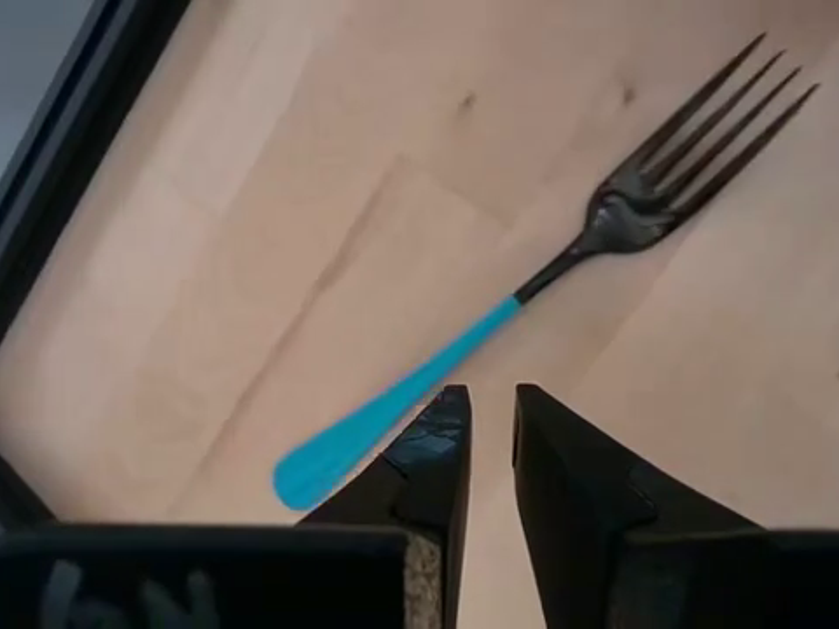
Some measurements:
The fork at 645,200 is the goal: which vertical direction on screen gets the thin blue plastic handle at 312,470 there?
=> up
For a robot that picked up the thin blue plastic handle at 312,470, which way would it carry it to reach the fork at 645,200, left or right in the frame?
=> right
